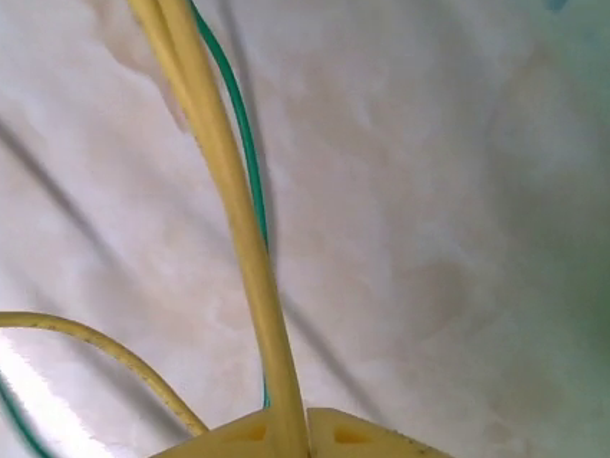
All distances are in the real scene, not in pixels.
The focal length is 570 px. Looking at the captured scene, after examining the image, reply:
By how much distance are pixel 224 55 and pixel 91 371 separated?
3.86 inches

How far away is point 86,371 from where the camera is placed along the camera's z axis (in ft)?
0.530

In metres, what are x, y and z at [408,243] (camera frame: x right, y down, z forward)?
(0.031, 0.004, 0.168)

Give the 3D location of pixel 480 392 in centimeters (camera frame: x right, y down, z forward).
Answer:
(5.4, 5.0, 17.5)

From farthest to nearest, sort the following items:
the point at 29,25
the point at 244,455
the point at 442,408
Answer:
the point at 442,408 > the point at 29,25 > the point at 244,455

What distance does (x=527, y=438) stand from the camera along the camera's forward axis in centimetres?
17.8

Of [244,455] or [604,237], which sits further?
[604,237]

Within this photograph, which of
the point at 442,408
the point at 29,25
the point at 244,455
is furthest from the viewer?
the point at 442,408

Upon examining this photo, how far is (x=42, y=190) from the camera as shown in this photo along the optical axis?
156 mm

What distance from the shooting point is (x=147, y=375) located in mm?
163

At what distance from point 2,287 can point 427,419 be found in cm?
13.1

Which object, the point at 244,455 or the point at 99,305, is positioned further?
the point at 99,305

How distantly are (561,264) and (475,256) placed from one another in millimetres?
28

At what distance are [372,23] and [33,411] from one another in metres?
0.148

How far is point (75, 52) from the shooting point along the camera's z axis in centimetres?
15.4

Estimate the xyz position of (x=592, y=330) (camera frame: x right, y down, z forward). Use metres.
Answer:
(0.090, 0.032, 0.177)

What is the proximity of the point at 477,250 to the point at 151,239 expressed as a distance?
9.6 cm

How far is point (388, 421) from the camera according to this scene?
172mm

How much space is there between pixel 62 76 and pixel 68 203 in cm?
3.5

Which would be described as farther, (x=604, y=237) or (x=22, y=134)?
(x=604, y=237)

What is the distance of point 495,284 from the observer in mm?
172

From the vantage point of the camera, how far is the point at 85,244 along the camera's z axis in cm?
15.9

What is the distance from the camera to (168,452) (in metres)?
0.075
